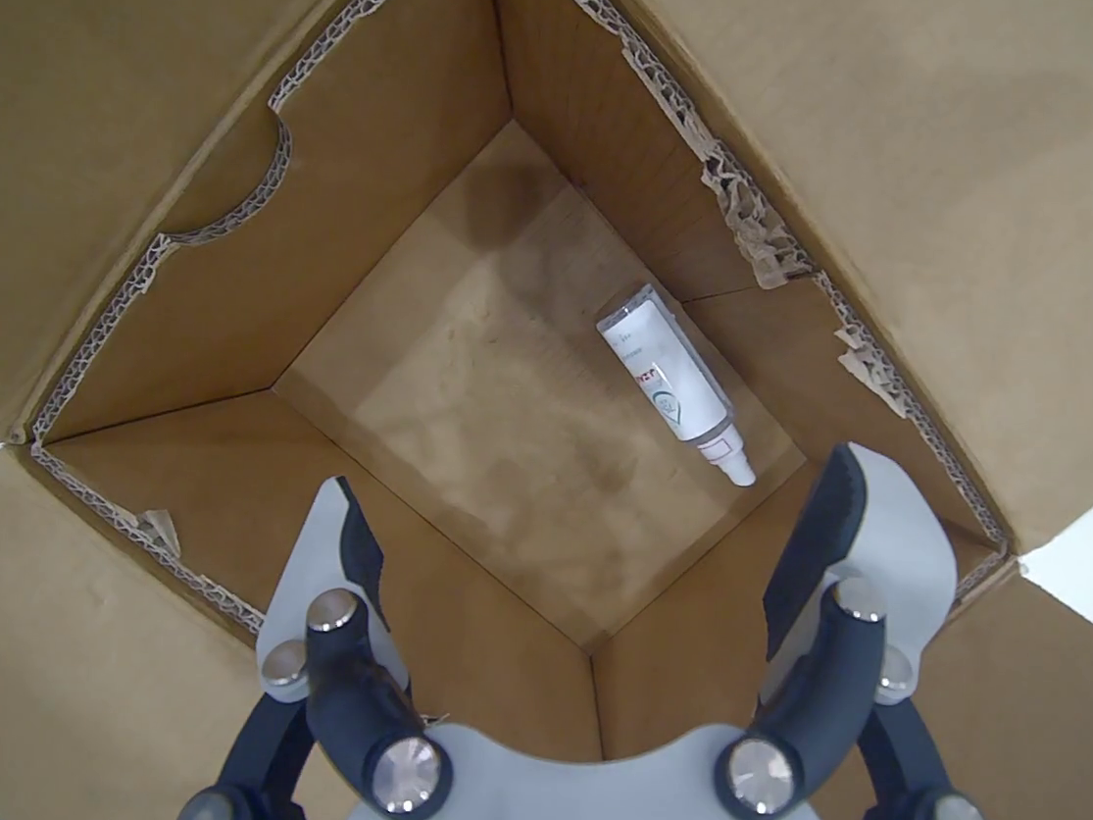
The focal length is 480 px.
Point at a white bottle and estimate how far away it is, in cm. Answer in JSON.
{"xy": [647, 338], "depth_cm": 26.9}
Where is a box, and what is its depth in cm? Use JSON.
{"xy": [329, 191], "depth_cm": 17.9}
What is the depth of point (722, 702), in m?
0.241
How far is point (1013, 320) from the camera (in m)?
0.150
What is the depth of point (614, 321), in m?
0.270
